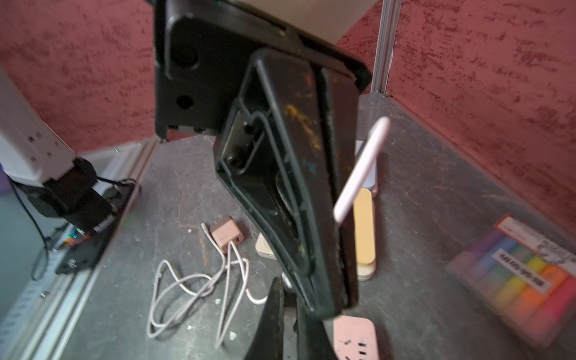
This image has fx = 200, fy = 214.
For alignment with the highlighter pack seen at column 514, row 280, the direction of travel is right.
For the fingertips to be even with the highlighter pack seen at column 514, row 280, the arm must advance 10.5 cm.
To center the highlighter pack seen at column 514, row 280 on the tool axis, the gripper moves 27.6 cm right and 12.6 cm down.
